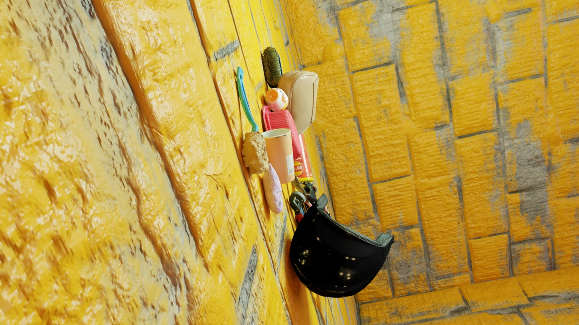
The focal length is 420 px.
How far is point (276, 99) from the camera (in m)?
1.15
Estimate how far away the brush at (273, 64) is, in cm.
132.0
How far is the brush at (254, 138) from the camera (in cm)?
84.4
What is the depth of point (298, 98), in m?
1.26
